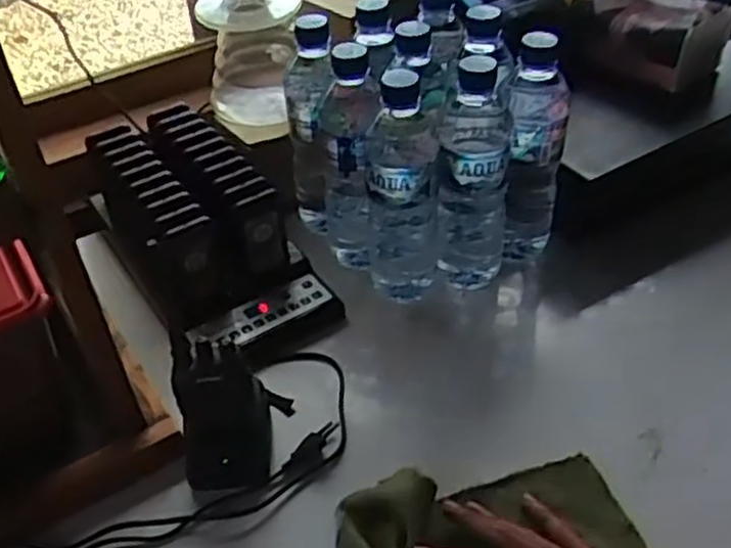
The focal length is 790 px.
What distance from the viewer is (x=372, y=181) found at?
0.68 metres

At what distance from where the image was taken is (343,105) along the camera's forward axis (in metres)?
0.75

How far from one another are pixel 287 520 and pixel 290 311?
8.22 inches

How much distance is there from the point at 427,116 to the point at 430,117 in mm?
22

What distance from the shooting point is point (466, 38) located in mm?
752

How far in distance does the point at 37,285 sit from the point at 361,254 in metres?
0.35

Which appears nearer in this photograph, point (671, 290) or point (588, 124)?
point (671, 290)

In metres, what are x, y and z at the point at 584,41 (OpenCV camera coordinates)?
(0.243, -0.259, 0.890)

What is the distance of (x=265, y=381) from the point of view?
0.69 meters

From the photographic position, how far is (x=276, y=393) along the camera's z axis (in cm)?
68.6

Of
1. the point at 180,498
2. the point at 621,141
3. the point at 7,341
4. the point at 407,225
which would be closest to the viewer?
the point at 7,341

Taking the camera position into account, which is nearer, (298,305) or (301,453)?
(301,453)

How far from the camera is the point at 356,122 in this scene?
2.459 feet

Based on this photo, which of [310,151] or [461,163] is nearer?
[461,163]

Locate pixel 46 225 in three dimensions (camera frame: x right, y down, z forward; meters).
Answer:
(-0.200, -0.030, 0.490)

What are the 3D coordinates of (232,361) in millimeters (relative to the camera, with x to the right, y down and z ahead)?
(-96, 63, 567)

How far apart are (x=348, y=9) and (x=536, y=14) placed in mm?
226

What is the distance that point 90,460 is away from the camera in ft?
1.99

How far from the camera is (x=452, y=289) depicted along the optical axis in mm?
779

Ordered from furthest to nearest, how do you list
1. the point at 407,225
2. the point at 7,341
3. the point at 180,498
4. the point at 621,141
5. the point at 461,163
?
the point at 621,141, the point at 407,225, the point at 461,163, the point at 180,498, the point at 7,341

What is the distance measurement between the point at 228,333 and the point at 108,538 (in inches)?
8.03

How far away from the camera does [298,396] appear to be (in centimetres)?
68.3

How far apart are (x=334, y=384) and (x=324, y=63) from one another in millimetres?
311
